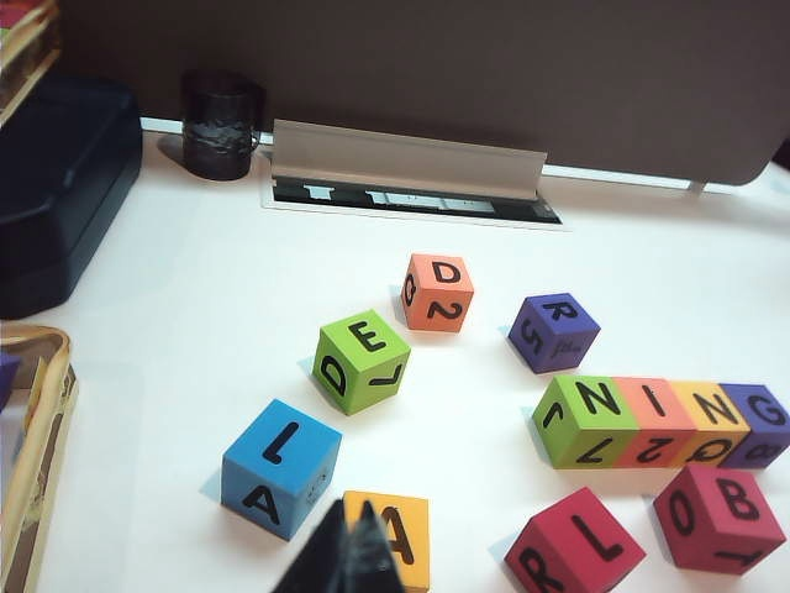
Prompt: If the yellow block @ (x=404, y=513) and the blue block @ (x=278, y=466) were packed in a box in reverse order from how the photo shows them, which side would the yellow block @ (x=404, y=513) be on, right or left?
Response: Left.

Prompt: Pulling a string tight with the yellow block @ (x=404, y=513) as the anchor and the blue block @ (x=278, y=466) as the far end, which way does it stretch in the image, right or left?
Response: Left.

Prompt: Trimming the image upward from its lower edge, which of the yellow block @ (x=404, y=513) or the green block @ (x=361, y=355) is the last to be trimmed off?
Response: The green block.

